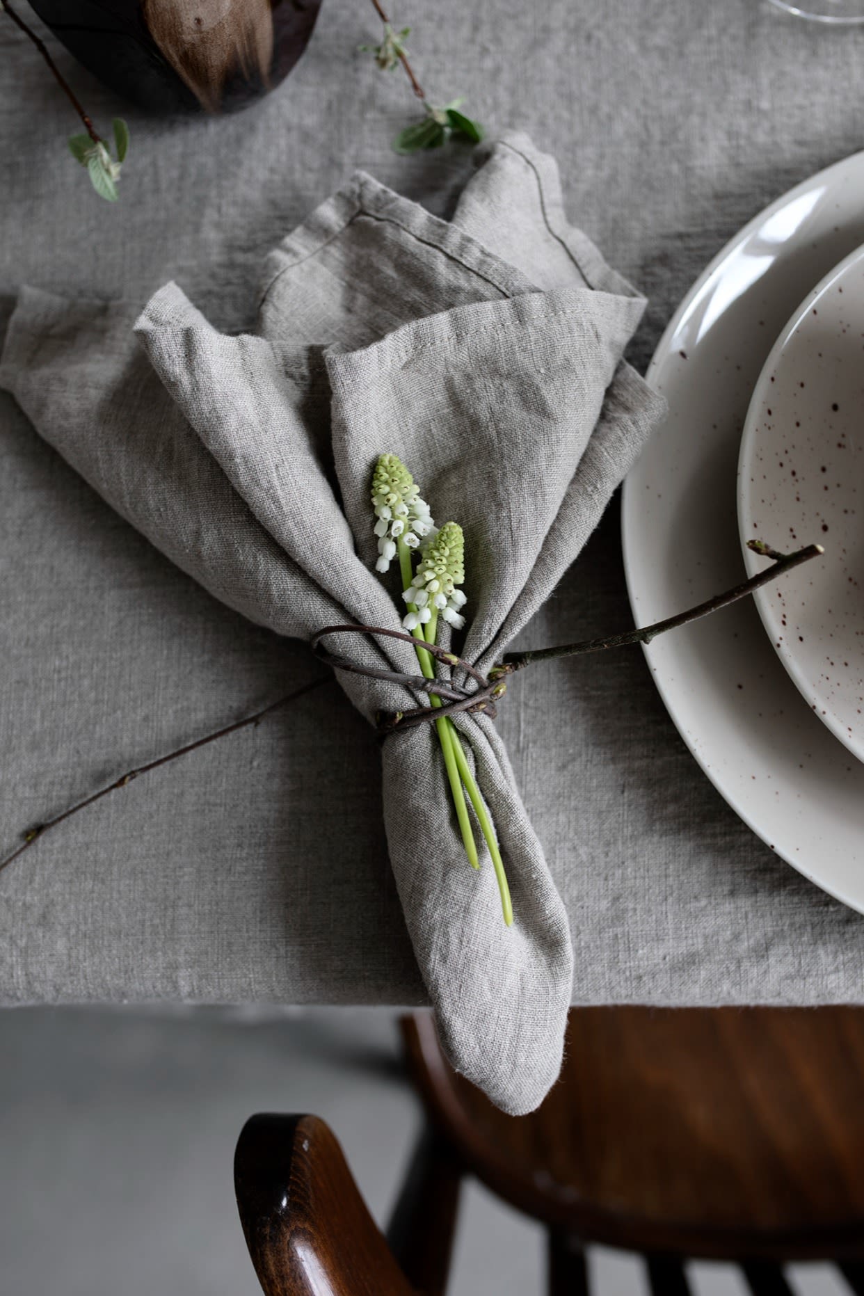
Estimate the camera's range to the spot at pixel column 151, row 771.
Approx. 47.2 cm
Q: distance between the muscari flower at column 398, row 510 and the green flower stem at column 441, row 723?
Approx. 7.5 cm
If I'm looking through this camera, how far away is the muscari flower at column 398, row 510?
Approx. 42.0 cm
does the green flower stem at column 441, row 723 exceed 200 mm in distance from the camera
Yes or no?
Yes
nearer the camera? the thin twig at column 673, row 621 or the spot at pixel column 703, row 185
The thin twig at column 673, row 621
